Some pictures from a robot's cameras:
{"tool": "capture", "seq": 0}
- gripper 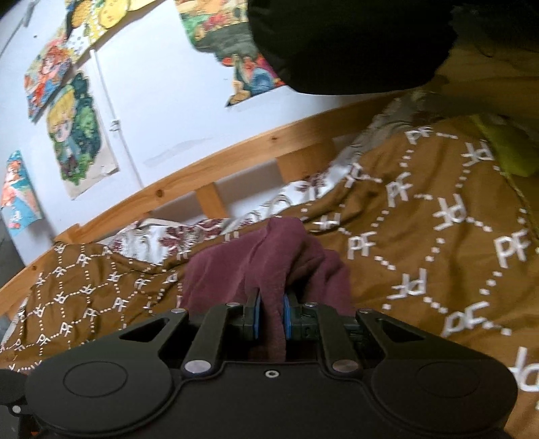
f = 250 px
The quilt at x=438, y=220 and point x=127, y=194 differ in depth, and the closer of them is the quilt at x=438, y=220.
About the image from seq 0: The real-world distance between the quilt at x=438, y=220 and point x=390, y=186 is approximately 0.074 metres.
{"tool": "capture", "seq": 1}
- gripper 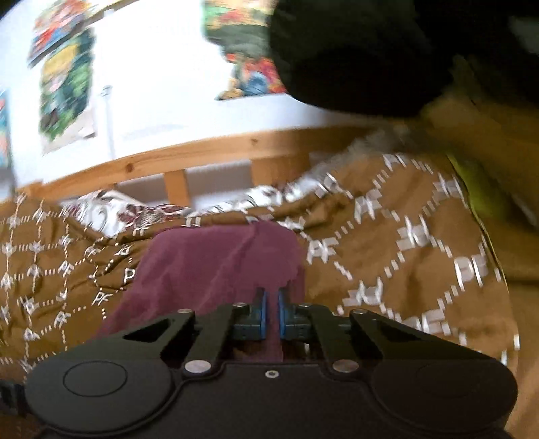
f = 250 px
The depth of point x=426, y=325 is 0.140 metres.
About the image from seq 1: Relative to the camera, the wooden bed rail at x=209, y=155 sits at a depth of 0.500 metres.
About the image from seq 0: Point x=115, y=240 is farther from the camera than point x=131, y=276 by 0.084 metres.
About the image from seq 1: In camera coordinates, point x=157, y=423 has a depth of 0.036 metres.
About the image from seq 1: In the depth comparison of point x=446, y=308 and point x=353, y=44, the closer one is point x=446, y=308.
